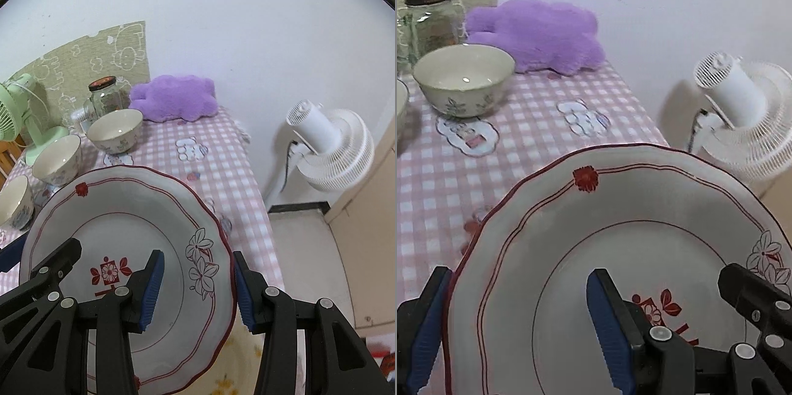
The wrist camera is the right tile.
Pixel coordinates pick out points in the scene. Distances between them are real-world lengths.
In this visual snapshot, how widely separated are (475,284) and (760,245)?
0.474ft

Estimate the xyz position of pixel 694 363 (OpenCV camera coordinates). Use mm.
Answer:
(32, 47, 75)

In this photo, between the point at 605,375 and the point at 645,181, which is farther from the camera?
the point at 645,181

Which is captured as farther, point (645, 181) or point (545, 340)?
point (645, 181)

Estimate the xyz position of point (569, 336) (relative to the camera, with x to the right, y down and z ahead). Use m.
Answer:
(-0.008, 0.061, 0.125)

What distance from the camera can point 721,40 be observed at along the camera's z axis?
24.80 inches

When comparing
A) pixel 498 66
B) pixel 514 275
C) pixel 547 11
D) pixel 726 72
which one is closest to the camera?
pixel 514 275

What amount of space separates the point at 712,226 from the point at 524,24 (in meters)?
0.40

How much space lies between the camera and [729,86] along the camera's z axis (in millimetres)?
501

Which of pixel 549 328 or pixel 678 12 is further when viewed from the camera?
pixel 678 12

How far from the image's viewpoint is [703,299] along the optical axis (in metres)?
0.15

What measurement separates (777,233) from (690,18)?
0.59 meters

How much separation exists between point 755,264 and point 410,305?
16.4 centimetres

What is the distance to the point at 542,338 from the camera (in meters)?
0.12

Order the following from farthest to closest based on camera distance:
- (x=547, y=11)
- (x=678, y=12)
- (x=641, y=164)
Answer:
1. (x=678, y=12)
2. (x=547, y=11)
3. (x=641, y=164)

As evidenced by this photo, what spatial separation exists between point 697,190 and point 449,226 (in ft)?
0.70

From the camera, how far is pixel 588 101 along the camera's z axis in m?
0.43

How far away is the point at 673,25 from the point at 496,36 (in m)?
0.38

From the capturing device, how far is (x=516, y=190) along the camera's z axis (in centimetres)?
12.1

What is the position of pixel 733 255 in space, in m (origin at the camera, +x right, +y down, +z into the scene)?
(0.079, 0.031, 0.155)

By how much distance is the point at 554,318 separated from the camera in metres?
0.12

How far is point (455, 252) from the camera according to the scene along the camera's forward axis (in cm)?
24.1

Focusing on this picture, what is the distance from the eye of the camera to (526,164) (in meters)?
0.33
